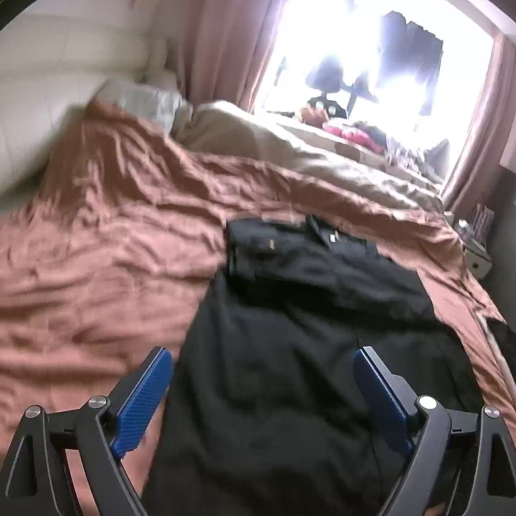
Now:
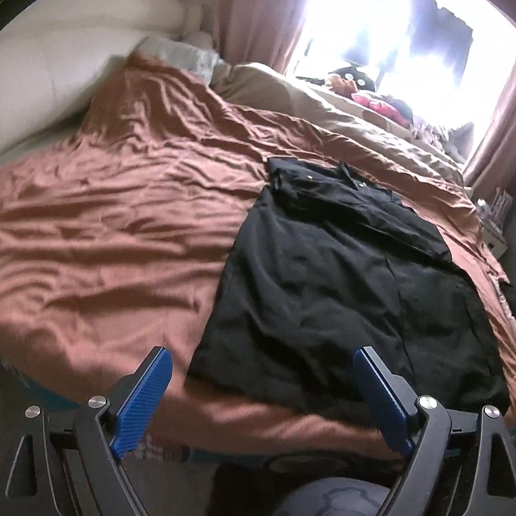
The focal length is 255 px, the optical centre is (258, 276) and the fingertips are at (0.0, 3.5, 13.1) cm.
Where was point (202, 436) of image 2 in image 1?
out of view
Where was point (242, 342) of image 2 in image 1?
[188, 479]
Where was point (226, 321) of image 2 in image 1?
[170, 457]
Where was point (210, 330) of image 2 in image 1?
[156, 466]
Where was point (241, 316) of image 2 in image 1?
[185, 450]
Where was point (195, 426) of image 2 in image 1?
out of view
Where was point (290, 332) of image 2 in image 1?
[239, 463]
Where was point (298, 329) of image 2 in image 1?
[248, 458]
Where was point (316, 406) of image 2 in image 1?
out of view
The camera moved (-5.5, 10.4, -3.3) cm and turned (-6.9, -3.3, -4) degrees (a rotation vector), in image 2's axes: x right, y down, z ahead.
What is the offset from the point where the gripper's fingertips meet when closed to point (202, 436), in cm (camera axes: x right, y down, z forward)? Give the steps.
Same point in image 1: out of view, so can't triangulate
Estimated depth ≈ 19.8 cm
Right of the camera ≈ -5.2 cm
Down from the camera ≈ 14.8 cm
From the fingertips = (right, down, depth) - fingertips = (-5.2, 14.8, 19.8) - (0.0, 3.5, 13.1) = (-5.2, 11.3, 6.7) cm
If I closed now, would that point be between the fingertips? no
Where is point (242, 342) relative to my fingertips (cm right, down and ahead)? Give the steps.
Same point in image 1: (188, 479)
Lens distortion: too large to triangulate
Estimated depth ≈ 24.7 cm
Right of the camera ≈ -1.6 cm
Down from the camera ≈ 6.6 cm
From the fingertips = (right, down, depth) - fingertips = (-1.6, 6.6, 24.7) - (0.0, 3.5, 13.1) = (-1.6, 3.1, 11.6) cm
If I closed now, would that point be between the fingertips? no
